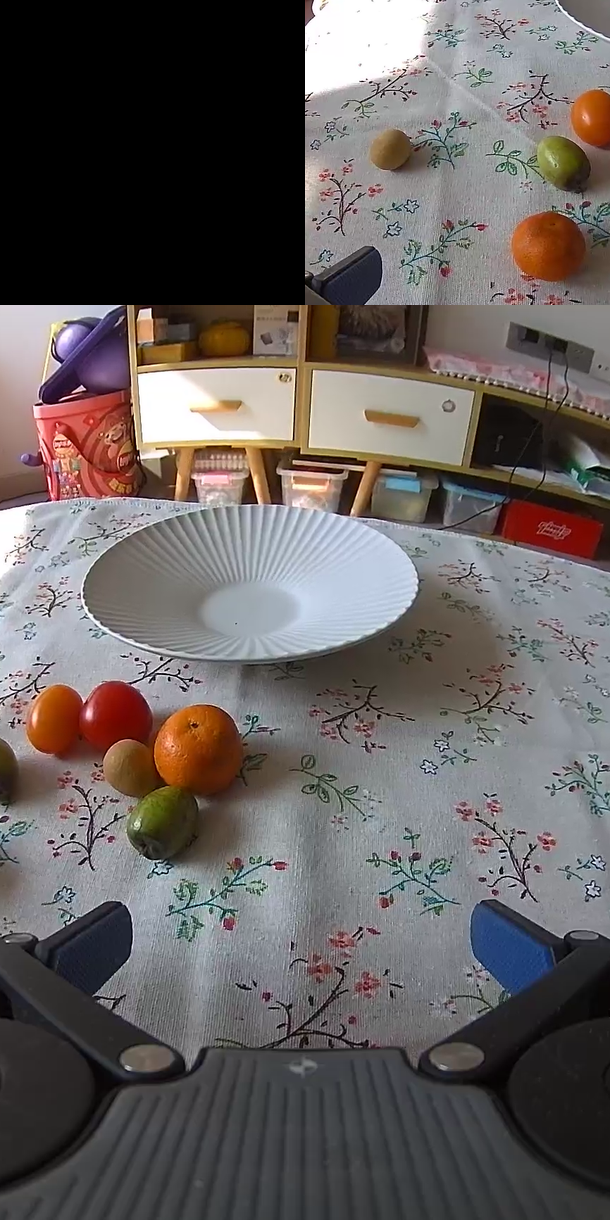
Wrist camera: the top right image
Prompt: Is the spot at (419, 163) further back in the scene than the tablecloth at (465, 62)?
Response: no

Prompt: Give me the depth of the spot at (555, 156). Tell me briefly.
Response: Close to 0.212 metres.

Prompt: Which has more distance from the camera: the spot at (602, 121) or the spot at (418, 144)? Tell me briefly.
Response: The spot at (418, 144), by depth.

